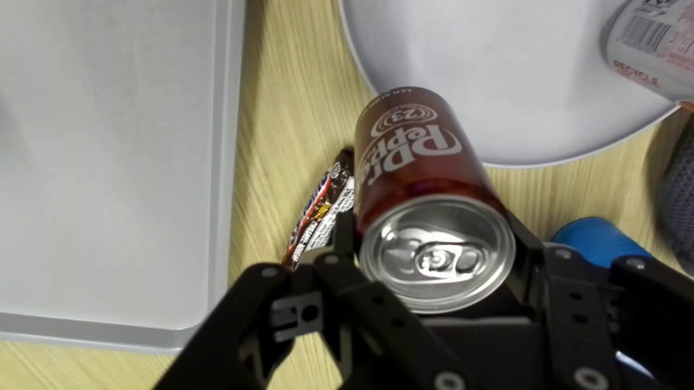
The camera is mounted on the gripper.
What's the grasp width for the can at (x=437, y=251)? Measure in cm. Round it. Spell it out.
five centimetres
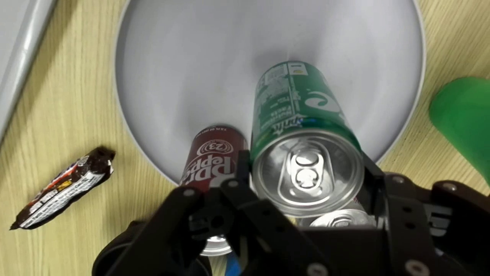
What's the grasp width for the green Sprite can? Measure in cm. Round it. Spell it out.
five centimetres
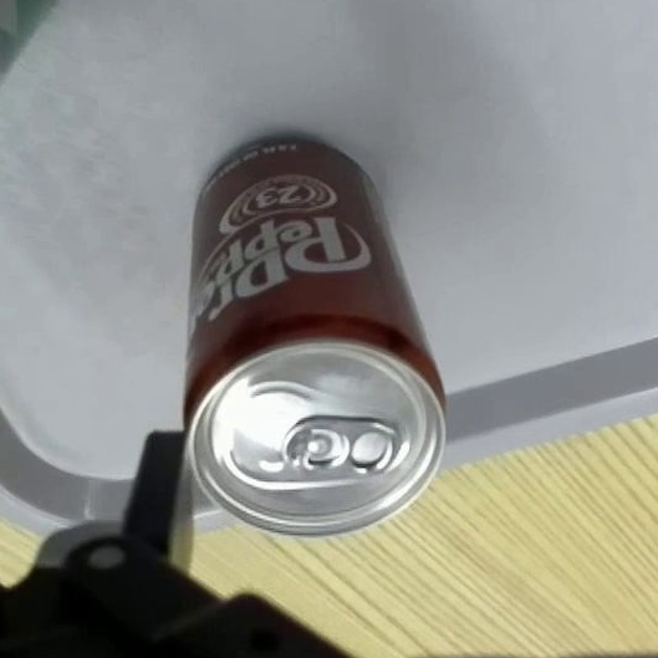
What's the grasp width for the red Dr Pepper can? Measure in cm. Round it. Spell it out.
five centimetres
